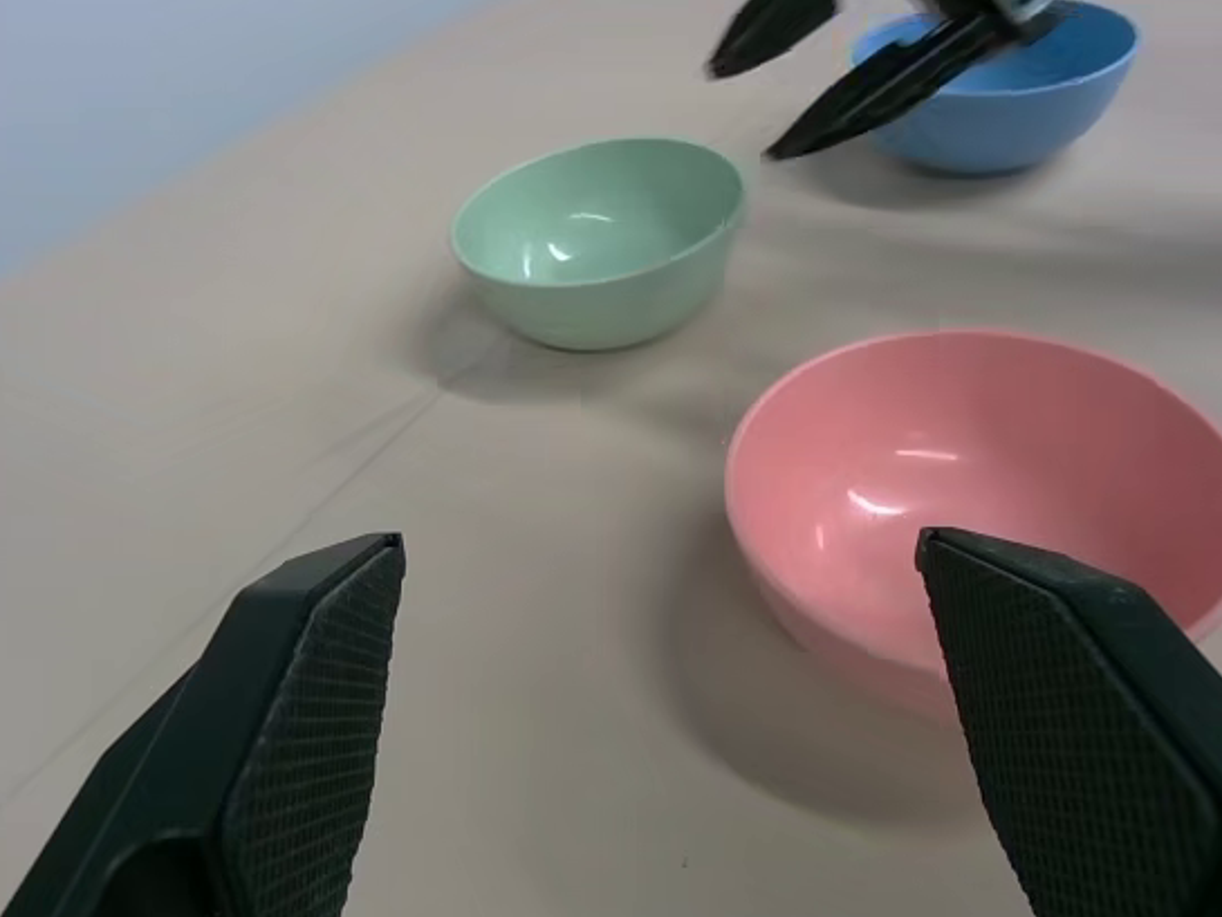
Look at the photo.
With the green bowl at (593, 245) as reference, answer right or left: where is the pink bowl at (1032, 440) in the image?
Right
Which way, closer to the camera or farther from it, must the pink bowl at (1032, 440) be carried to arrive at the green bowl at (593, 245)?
Farther
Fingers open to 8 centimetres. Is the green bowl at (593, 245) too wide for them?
Yep
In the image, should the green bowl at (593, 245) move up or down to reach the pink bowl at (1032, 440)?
Down
